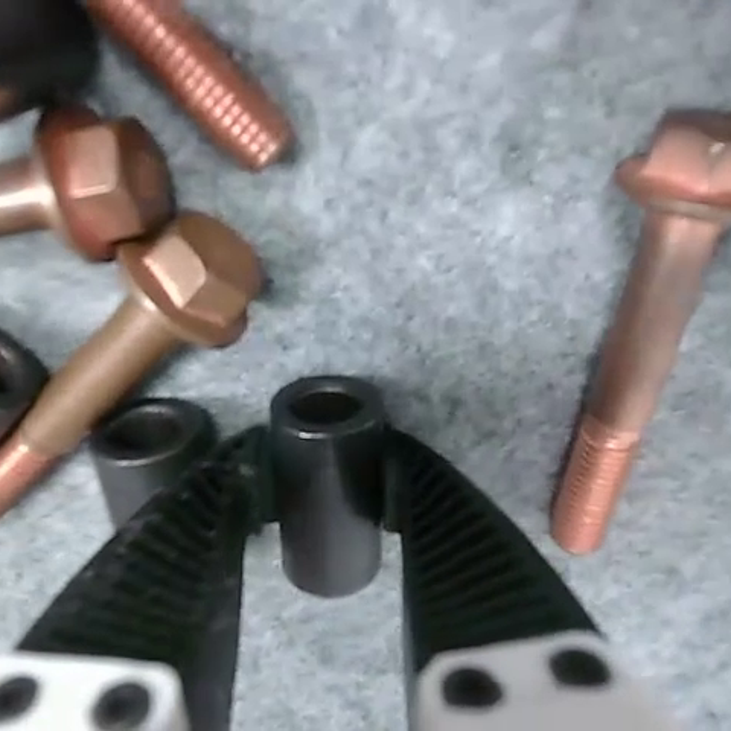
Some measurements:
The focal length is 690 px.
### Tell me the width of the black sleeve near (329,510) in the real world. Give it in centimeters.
~1.8 centimeters

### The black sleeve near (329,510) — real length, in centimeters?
~3.7 centimeters

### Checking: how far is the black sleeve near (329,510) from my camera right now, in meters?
~0.106 meters

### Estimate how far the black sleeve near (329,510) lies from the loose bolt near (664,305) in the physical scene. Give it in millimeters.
~57 millimeters

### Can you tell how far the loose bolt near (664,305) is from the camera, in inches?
~3.8 inches

